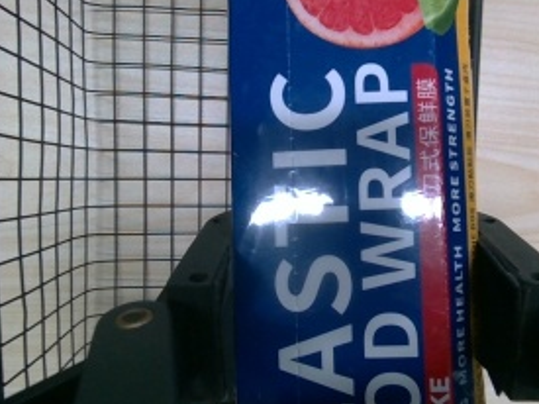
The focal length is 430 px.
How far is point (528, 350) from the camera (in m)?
0.069
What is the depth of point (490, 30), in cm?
21.5
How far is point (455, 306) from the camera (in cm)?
7.3
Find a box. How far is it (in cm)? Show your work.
Position in the image: (351, 97)
Edges: (234, 216), (473, 210)
Span in pixels = √((473 − 234)² + (216 − 210)²) = 239 px
True span ≈ 4.2 cm
Depth = focal length × true span / span in pixels = 430 × 4.2 / 239 = 7.6 cm
